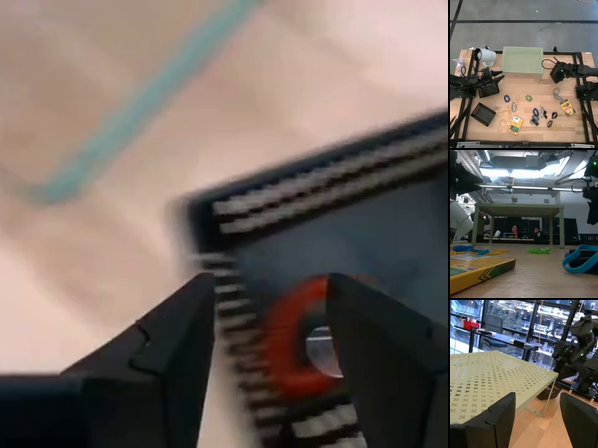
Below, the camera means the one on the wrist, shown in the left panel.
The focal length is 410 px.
### State whether the blurred black basket at pixel <438, 237> appears left or right of the gripper.
Right.

### Tell me the along-axis distance from the gripper's tips to the blurred black basket at pixel <438, 237>. A rough figure will do.
3 inches.

